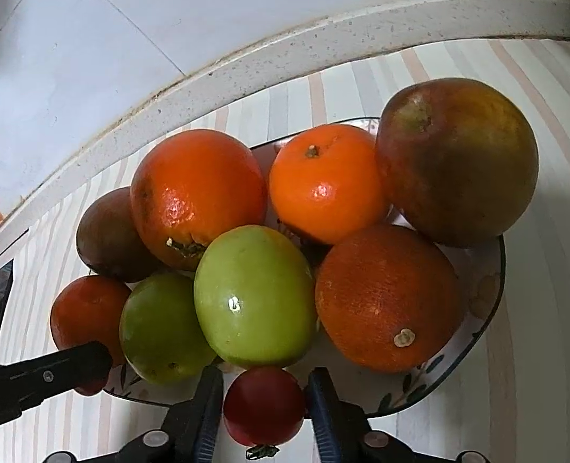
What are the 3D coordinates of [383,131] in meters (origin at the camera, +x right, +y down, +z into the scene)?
(0.036, -0.037, 0.113)

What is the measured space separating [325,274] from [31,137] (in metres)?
0.411

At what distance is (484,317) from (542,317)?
1.79 inches

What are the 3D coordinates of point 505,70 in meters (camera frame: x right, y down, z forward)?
(0.164, -0.129, 0.185)

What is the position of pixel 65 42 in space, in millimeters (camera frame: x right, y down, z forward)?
(-195, -191, 221)

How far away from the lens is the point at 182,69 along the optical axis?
10.92 inches

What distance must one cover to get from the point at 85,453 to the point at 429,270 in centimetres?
27.3

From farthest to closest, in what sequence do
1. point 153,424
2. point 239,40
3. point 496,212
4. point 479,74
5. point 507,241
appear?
point 239,40
point 479,74
point 153,424
point 507,241
point 496,212

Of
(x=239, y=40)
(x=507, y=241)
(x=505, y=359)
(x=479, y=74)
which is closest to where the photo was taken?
(x=505, y=359)

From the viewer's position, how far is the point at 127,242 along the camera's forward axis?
179mm

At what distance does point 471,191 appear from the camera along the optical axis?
0.295ft

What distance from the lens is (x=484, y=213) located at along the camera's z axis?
92 mm

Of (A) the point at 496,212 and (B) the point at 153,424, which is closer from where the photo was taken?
(A) the point at 496,212

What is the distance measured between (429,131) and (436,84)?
0.067 ft

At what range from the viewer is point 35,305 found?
32.2cm

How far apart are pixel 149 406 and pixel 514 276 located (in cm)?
22.4

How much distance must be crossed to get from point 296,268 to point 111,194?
0.466 feet

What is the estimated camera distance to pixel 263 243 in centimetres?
12.4

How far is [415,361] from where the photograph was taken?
0.312 feet

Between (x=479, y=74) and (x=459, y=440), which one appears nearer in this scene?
(x=459, y=440)

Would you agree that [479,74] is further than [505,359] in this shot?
Yes

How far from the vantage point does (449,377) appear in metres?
0.120

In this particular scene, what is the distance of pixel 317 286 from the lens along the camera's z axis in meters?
0.113
